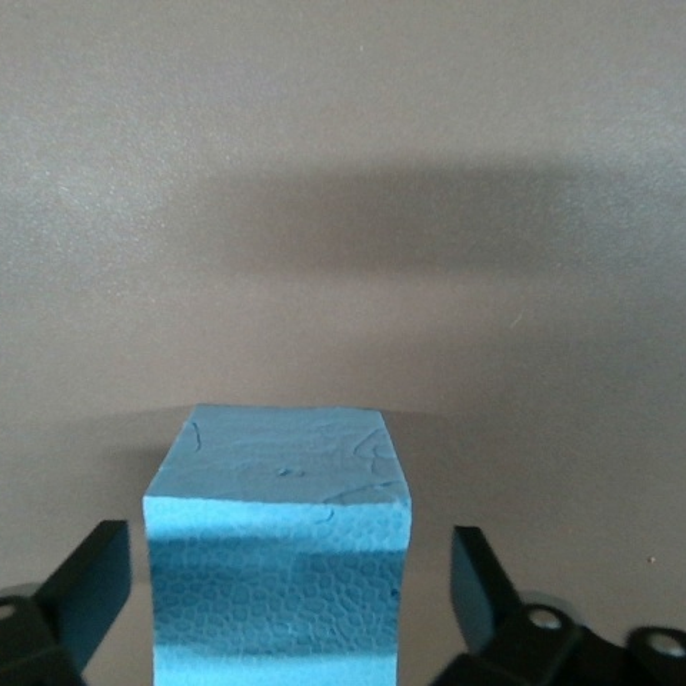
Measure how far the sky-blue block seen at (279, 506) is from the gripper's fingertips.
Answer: It's 5.9 cm.
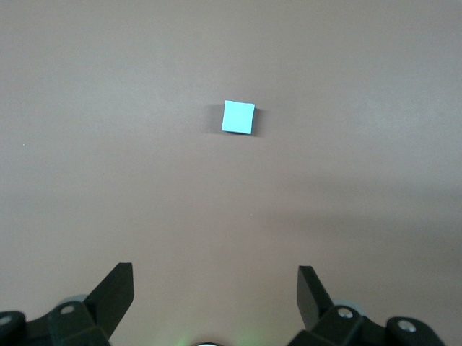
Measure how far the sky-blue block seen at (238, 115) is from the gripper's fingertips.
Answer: It's 42.8 cm.
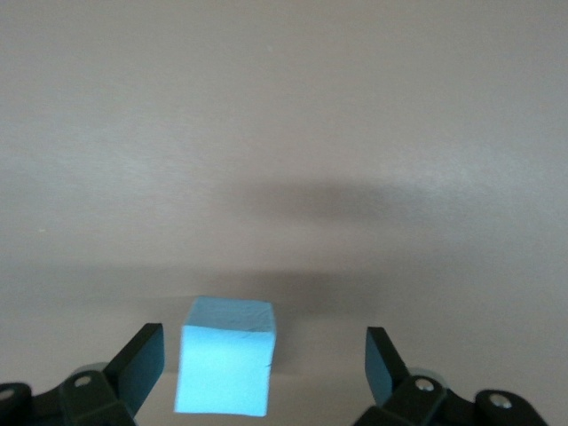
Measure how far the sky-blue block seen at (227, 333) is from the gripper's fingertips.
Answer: It's 5.9 cm.
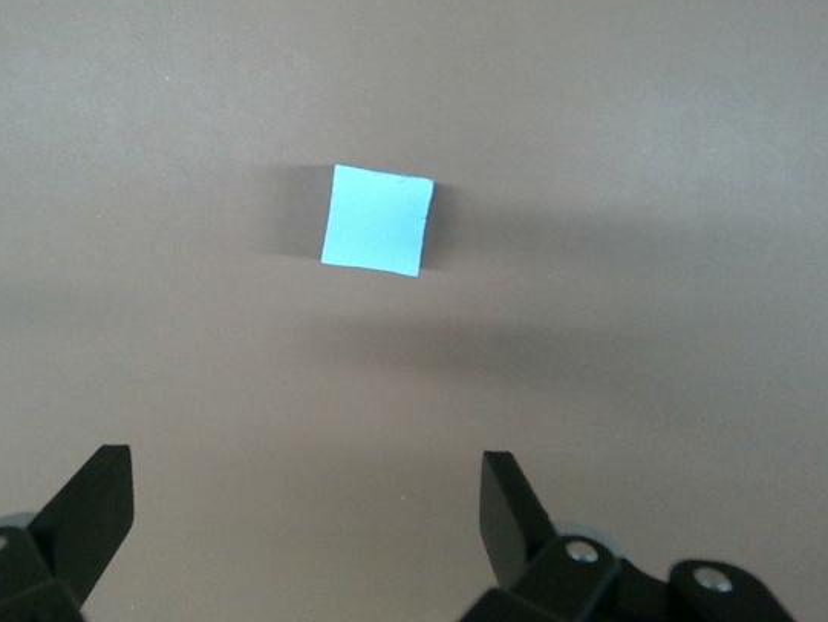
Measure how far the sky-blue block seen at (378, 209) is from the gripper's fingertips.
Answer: It's 21.0 cm.
